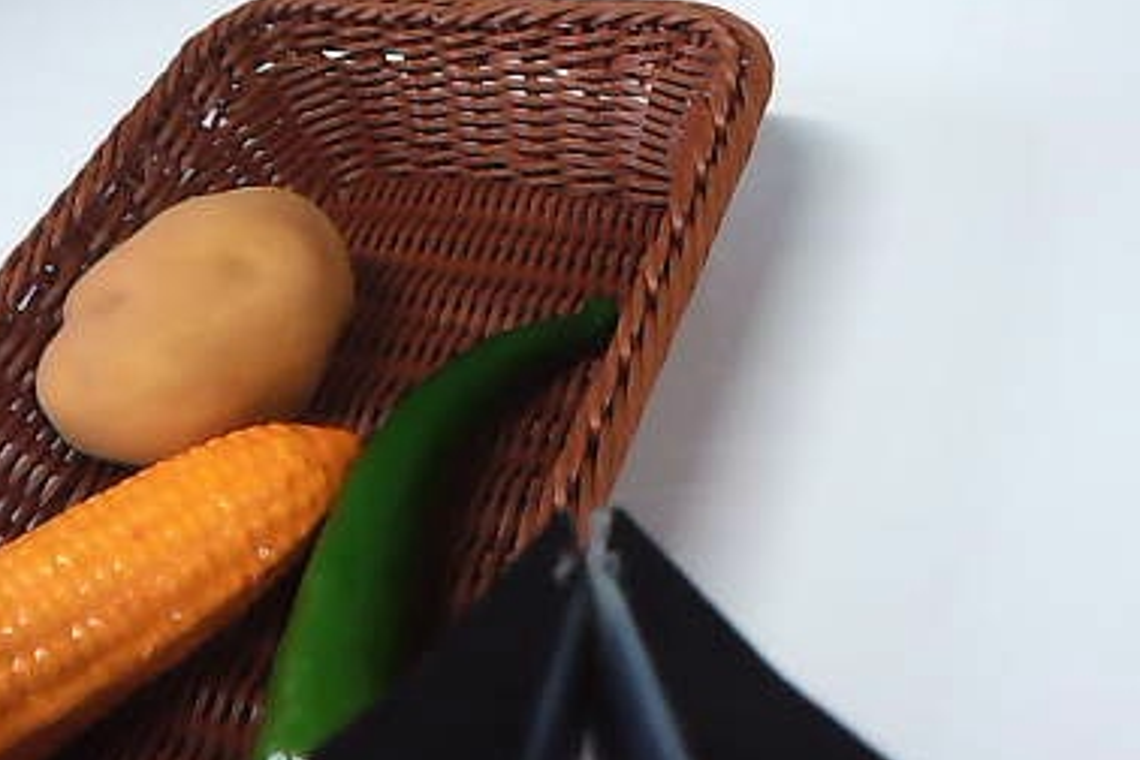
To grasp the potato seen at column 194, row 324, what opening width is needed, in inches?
About 3.3 in
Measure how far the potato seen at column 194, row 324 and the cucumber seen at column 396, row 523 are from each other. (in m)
About 0.079 m
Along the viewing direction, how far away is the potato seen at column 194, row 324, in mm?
About 349 mm
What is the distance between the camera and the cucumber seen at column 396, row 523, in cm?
About 31.7 cm
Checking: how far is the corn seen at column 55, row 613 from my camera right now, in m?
About 0.307 m
